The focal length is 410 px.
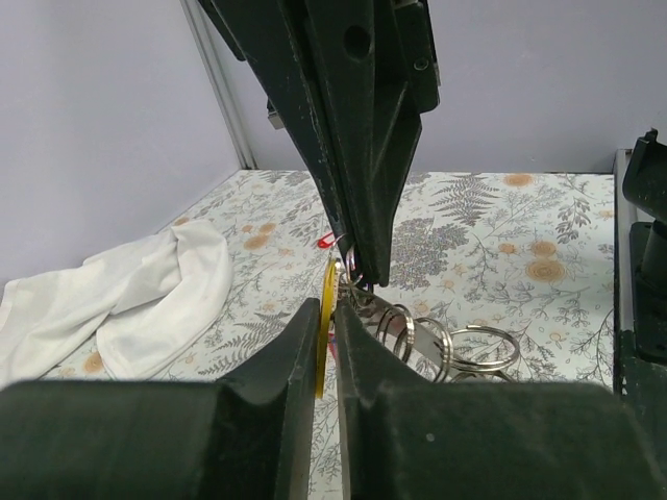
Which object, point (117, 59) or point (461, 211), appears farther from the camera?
point (117, 59)

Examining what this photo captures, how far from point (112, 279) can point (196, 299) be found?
5.95 inches

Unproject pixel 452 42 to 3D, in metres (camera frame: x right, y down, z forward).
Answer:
(0.181, -0.331, 0.624)

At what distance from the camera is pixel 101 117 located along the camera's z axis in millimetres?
668

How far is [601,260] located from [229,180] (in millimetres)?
701

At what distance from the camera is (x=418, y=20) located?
0.142 metres

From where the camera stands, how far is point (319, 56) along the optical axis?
121 mm

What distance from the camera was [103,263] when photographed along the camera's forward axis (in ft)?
2.022

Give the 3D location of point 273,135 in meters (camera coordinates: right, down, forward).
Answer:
(-0.139, -0.265, 0.899)

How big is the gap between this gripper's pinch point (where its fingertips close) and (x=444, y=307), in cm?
31.0

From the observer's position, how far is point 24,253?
592 millimetres

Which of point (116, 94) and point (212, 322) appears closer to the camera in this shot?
point (212, 322)

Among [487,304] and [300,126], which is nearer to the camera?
[300,126]

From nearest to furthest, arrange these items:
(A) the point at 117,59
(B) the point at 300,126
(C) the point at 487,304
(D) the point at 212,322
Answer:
1. (B) the point at 300,126
2. (C) the point at 487,304
3. (D) the point at 212,322
4. (A) the point at 117,59

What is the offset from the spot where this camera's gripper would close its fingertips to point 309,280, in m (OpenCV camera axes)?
(-0.031, 0.014, 0.375)

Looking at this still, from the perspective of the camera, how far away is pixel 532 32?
576 millimetres

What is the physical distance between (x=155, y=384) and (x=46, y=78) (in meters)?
0.747

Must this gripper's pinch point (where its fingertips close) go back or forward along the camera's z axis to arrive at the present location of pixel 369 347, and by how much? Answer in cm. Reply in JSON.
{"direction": "back", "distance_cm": 5.1}

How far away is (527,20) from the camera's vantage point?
22.40 inches

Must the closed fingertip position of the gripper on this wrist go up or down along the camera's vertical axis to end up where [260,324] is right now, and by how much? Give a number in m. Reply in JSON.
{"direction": "down", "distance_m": 0.063}

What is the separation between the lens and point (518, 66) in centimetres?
60.8

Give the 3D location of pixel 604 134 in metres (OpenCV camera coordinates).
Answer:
(0.411, -0.184, 0.612)

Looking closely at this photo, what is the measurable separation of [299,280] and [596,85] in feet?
1.677

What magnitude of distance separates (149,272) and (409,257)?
13.38 inches

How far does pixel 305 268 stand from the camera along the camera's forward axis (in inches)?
21.58

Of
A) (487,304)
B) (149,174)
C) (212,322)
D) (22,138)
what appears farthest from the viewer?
(149,174)

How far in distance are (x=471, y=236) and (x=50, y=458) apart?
1.745 feet
